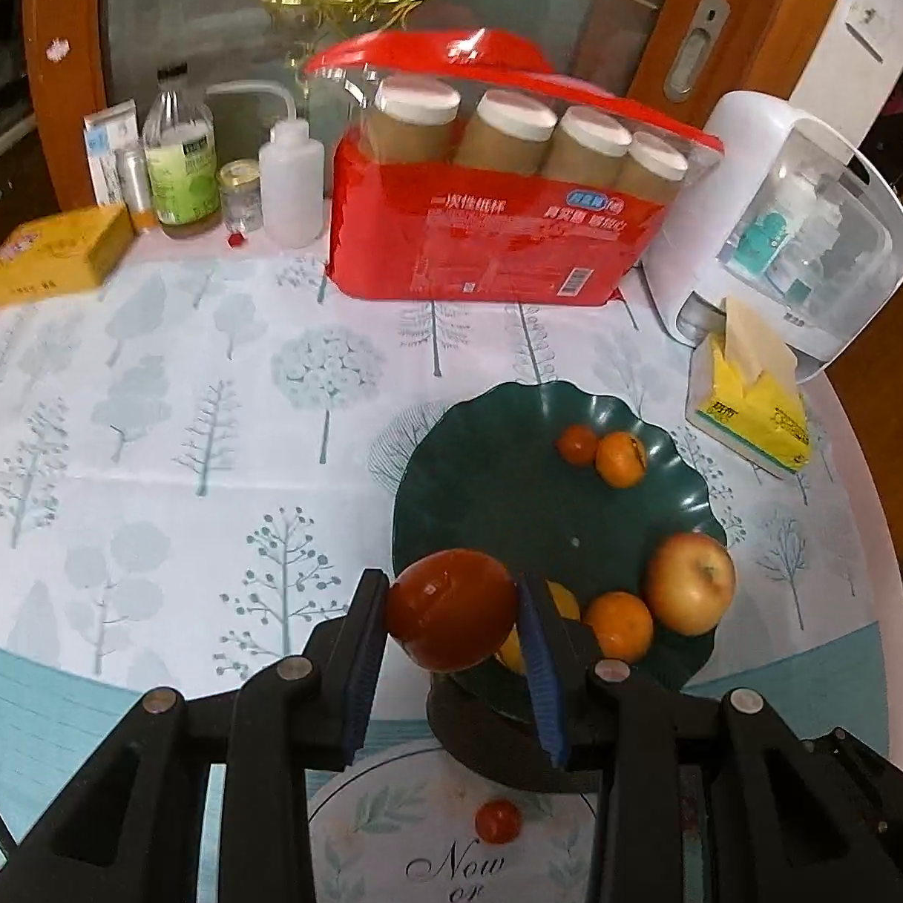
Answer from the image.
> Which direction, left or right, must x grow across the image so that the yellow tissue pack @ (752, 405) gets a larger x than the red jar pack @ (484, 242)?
Right
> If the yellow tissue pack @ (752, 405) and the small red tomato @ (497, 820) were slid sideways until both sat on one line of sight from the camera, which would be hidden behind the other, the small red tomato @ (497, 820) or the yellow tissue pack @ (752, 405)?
The yellow tissue pack
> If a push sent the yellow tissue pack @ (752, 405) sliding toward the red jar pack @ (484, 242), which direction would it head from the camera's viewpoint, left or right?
Left
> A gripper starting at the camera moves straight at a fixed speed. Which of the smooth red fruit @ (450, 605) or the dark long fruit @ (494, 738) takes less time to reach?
The smooth red fruit
